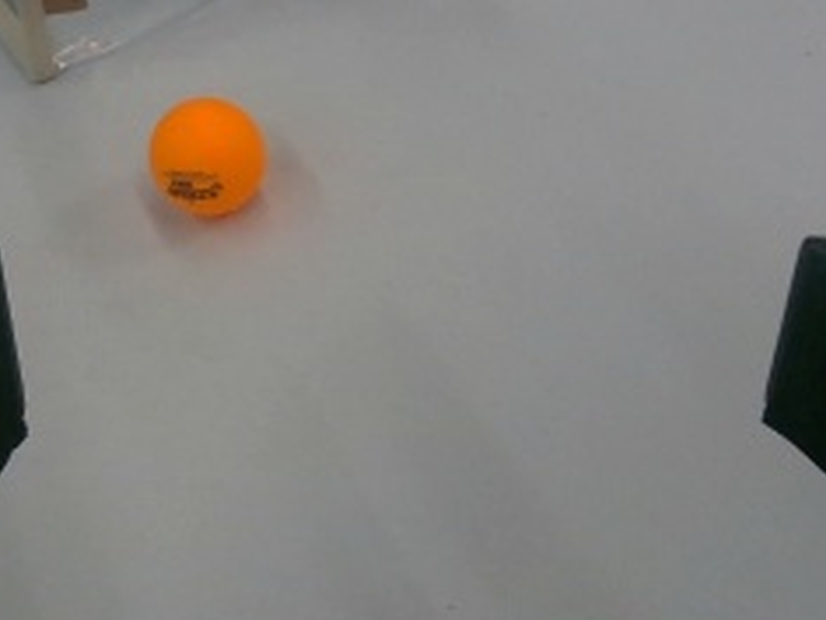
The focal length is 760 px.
Q1. I'd like to know the width of the ball @ (x=211, y=159). In millimeters, please. Leave out the unit.
A1. 38

Q2. please estimate depth for the ball @ (x=211, y=159)
In millimeters, please. Leave out the unit.
A2. 248

